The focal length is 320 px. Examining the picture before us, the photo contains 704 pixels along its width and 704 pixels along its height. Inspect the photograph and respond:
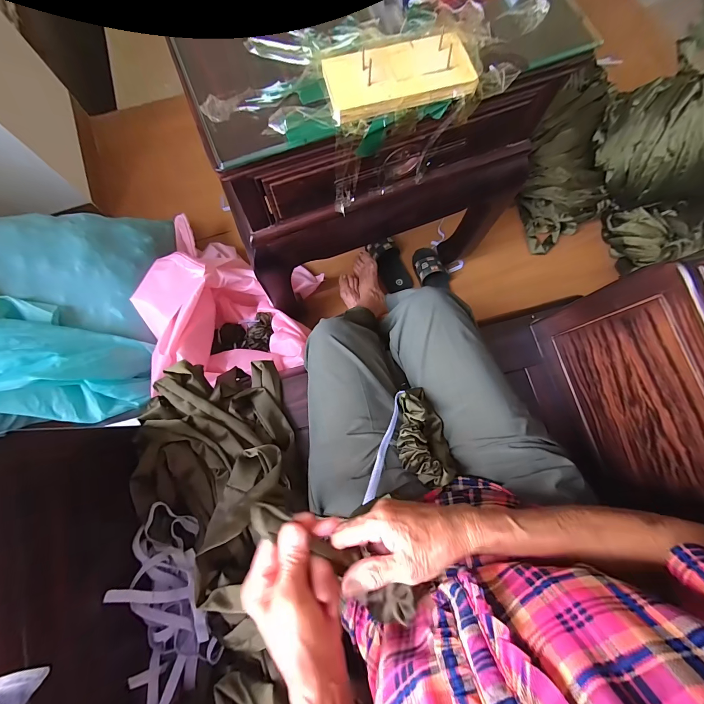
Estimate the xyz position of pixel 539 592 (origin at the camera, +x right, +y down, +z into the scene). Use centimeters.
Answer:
(13.5, 17.3, 22.9)

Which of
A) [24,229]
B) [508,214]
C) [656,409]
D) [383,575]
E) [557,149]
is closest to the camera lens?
[383,575]

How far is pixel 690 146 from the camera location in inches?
33.81

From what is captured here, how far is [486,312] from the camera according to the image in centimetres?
159.3

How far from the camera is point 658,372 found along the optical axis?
0.36 meters

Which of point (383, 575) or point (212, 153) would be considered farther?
point (212, 153)

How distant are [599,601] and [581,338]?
36.0 centimetres

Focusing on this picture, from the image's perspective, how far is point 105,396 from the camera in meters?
0.66

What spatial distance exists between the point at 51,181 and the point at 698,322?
4.512ft

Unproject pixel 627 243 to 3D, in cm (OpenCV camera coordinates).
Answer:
(86.8, -34.4, 100.3)

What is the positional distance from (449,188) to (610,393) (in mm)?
467

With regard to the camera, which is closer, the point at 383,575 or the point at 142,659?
the point at 383,575

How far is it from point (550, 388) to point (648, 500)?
0.19m

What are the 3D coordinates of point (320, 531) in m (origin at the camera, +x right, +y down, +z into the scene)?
(-0.028, 0.164, 0.289)

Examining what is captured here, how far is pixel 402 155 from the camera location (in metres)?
0.51

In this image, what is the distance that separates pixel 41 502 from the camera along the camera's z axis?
0.32 m

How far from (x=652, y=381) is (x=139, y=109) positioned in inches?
74.58

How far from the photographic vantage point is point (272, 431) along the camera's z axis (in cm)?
49.5

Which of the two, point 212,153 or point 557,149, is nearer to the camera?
point 212,153

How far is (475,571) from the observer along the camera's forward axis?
0.28m

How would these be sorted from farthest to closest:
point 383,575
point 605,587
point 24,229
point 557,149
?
point 557,149, point 24,229, point 383,575, point 605,587

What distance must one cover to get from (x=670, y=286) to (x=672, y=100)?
0.93 metres

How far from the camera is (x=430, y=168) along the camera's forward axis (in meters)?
0.57
